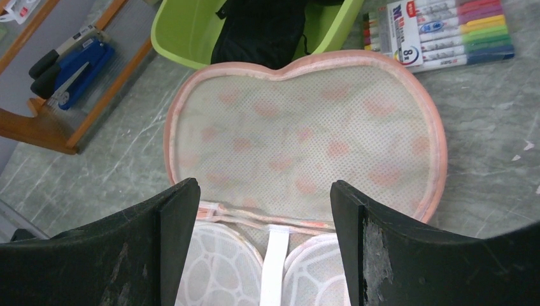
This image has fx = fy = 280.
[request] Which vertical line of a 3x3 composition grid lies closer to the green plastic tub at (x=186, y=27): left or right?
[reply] Left.
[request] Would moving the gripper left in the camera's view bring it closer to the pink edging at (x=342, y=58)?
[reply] No.
